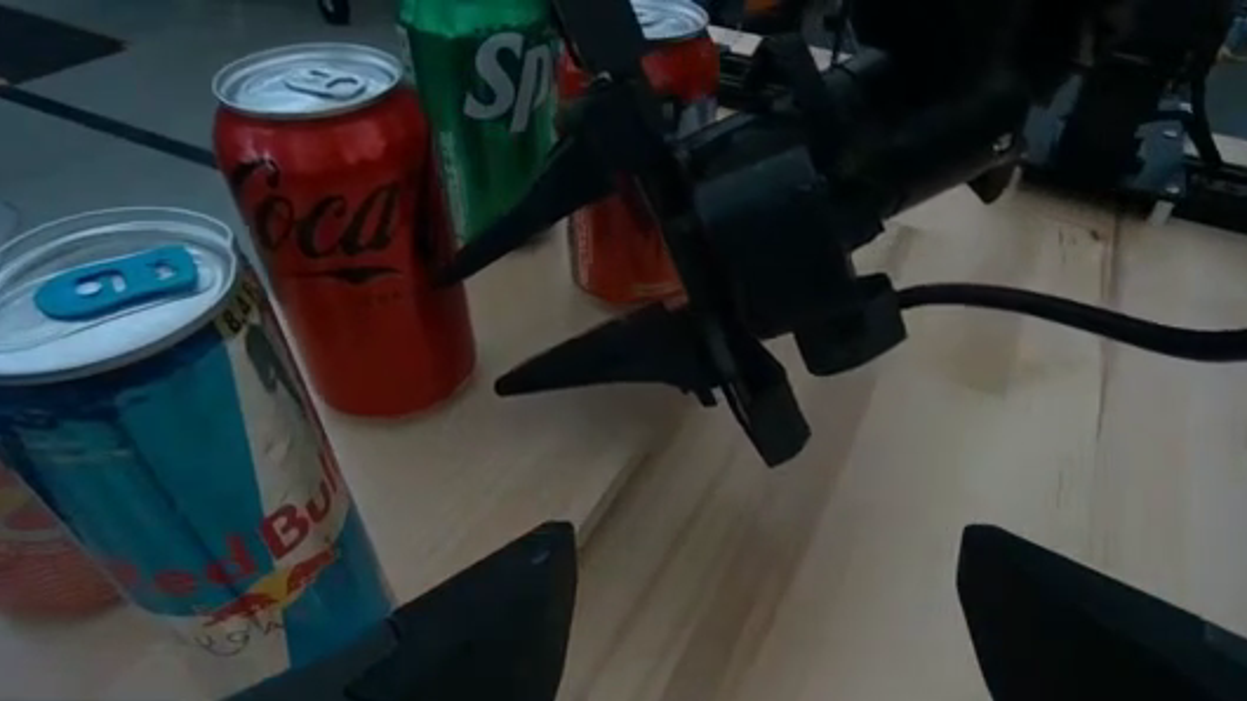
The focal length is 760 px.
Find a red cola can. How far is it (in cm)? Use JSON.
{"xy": [321, 128], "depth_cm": 22.7}
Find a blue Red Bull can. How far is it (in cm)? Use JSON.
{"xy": [128, 391], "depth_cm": 12.9}
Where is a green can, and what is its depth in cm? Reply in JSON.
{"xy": [478, 43], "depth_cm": 31.2}
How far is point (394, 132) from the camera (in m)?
0.24
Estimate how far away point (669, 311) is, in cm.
27.9
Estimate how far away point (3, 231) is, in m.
0.17
